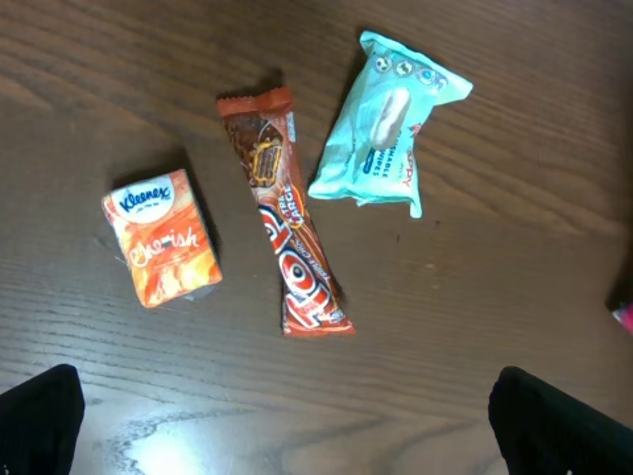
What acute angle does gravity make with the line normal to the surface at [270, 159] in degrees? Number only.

9

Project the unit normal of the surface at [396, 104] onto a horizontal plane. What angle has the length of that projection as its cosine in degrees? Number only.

63

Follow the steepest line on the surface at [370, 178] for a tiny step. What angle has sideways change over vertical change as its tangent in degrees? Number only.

50

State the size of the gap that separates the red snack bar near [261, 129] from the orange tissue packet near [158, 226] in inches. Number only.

1.3

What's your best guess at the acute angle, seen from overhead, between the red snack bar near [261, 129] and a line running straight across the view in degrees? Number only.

75

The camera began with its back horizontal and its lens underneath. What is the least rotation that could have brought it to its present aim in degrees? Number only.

20

